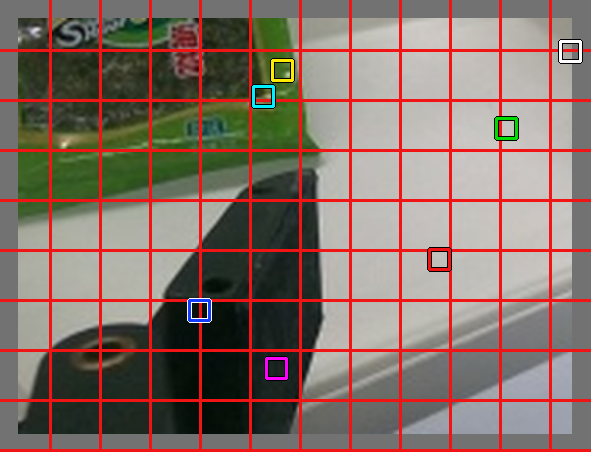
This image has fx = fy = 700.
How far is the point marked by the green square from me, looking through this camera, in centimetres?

28.1

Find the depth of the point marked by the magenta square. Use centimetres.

8.4

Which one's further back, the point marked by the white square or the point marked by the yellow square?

point marked by the white square

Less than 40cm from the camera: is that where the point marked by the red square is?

yes

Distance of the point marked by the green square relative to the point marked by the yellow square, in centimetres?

9.6

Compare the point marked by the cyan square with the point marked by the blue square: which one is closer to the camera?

point marked by the blue square

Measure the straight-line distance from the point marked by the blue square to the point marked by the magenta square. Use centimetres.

1.4

